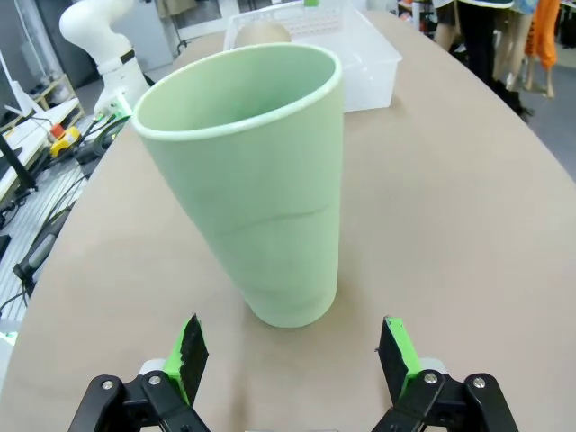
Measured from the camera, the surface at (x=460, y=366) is 6.8 in away.
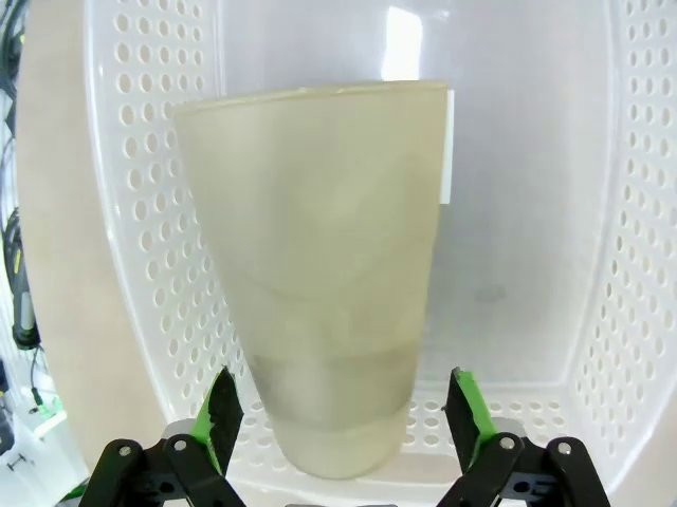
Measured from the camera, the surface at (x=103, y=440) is 11.3 in away.
